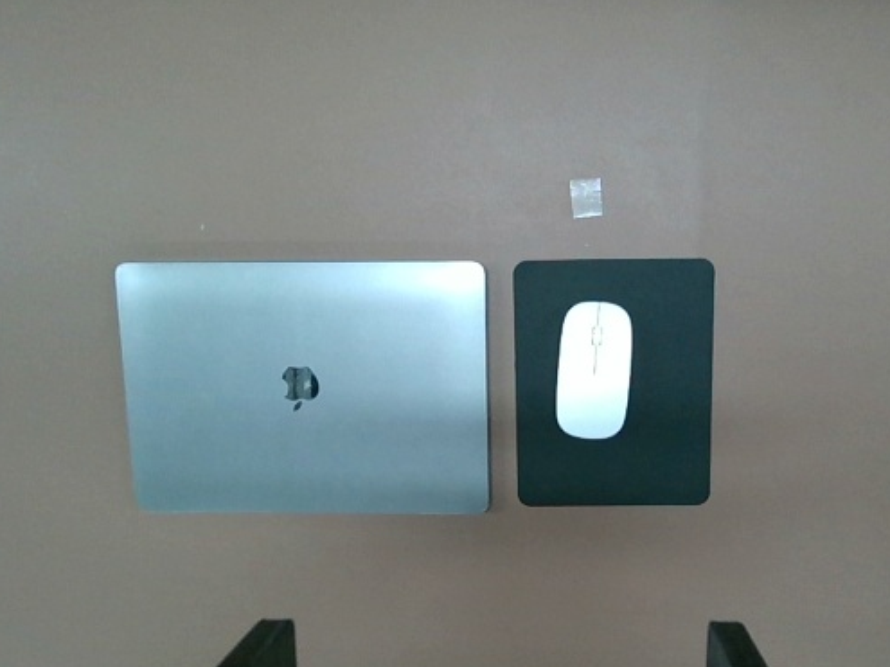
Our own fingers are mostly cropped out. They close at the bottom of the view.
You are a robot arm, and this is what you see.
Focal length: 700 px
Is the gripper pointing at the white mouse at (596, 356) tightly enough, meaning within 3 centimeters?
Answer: No.
